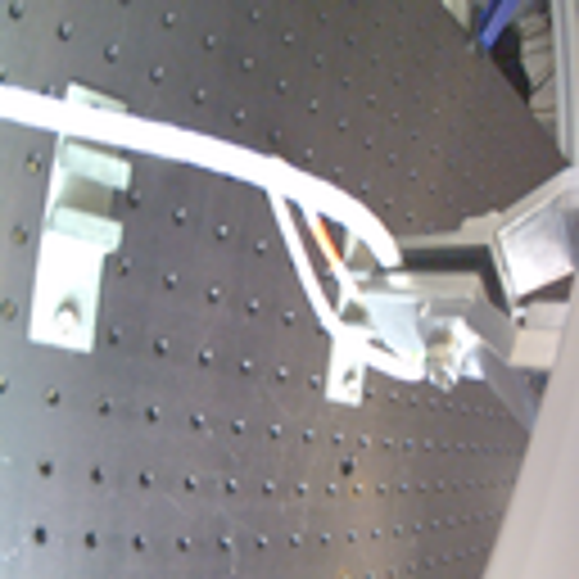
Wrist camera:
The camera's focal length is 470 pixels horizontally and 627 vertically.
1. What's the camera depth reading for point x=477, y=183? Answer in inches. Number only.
15.8
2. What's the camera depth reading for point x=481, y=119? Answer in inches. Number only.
16.2
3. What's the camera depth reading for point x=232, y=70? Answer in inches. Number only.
9.9
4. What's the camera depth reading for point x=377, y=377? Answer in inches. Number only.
12.4
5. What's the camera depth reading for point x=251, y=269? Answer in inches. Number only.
10.2
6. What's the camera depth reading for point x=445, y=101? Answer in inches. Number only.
14.7
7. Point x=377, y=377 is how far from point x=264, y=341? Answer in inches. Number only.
3.7
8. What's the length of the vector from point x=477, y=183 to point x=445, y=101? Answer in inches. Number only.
2.6
